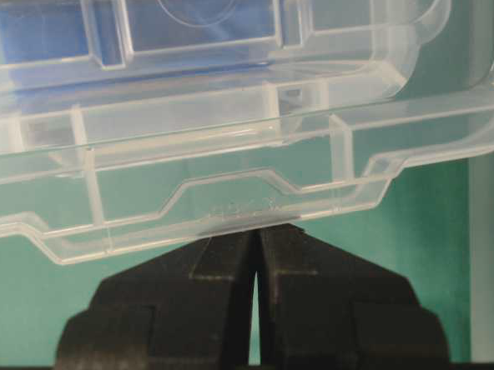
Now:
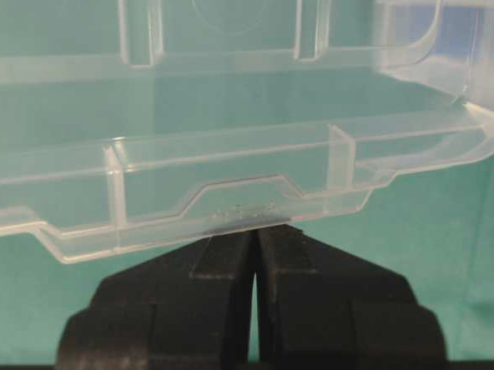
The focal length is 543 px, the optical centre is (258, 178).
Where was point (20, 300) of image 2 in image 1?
out of view
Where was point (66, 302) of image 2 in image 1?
out of view
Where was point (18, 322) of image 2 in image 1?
out of view
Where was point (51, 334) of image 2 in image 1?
out of view
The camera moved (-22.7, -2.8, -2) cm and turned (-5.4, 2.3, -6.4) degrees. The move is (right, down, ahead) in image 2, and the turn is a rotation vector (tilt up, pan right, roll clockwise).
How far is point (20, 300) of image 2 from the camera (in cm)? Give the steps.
Same point in image 1: out of view, so can't triangulate
Depth by eye ≈ 33.3 cm
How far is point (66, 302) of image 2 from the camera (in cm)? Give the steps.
Same point in image 1: out of view, so can't triangulate
Depth by eye ≈ 34.2 cm
